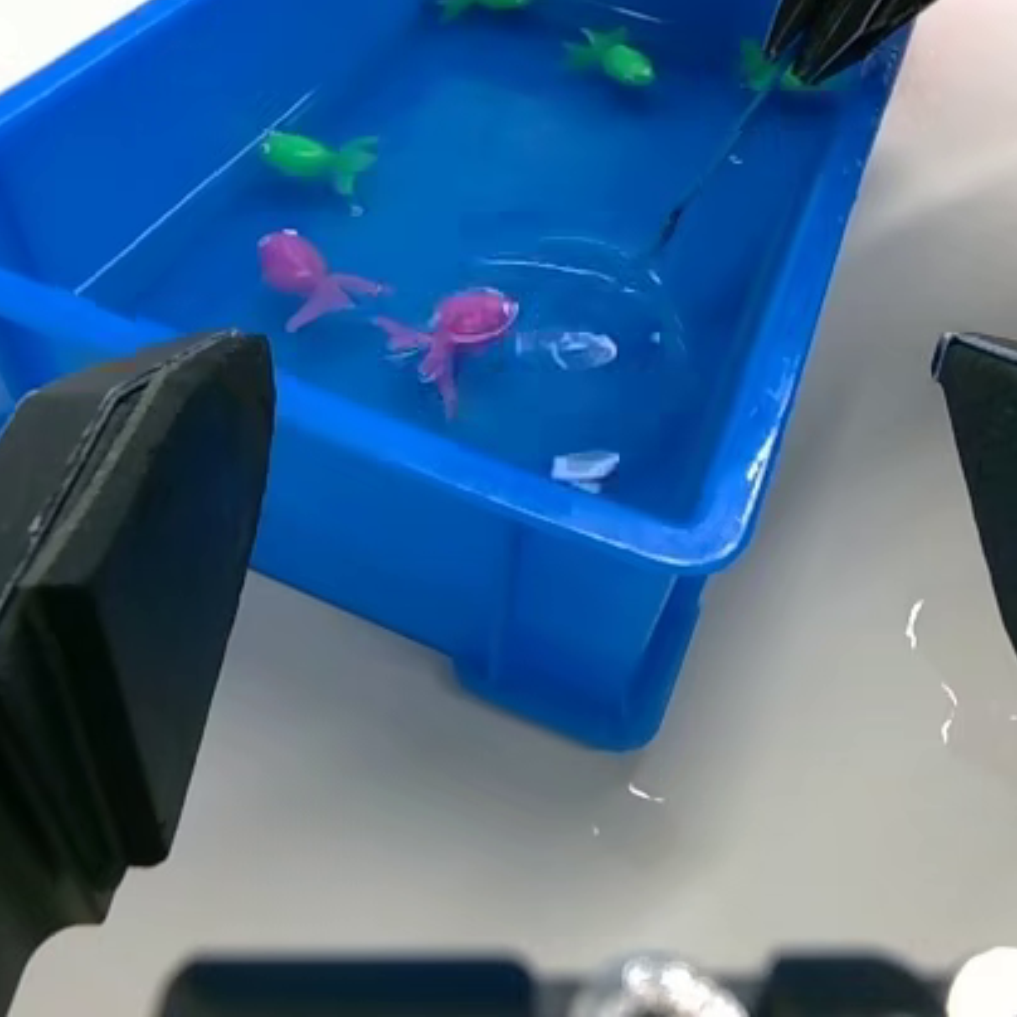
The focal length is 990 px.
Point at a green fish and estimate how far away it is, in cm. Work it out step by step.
Pixel: (295, 154)
Opposite edges: (267, 162), (367, 167)
Apparent size = √((367 - 267)² + (167 - 162)²) = 100 px
True size ≈ 3.2 cm
Depth = focal length · true size / apparent size = 990 · 3.2 / 100 = 31.7 cm
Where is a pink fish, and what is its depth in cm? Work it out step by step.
Pixel: (474, 318)
Opposite edges: (421, 361), (502, 294)
Apparent size = √((502 - 421)² + (361 - 294)²) = 105 px
True size ≈ 3.0 cm
Depth = focal length · true size / apparent size = 990 · 3.0 / 105 = 28.3 cm
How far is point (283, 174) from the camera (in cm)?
30.8
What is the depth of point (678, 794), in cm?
21.3
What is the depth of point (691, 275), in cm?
30.2
